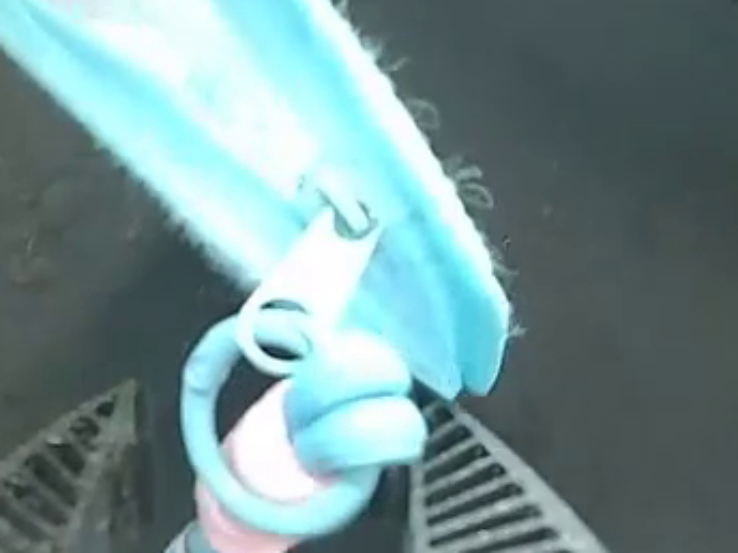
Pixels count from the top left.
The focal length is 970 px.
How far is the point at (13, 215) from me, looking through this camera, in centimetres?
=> 29.1 centimetres
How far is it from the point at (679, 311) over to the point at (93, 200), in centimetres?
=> 20.0 centimetres
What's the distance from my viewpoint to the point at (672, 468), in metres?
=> 0.320 metres
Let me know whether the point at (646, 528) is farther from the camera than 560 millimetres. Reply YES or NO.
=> NO
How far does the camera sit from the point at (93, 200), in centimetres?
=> 30.2 centimetres
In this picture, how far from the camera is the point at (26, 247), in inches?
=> 11.3 inches
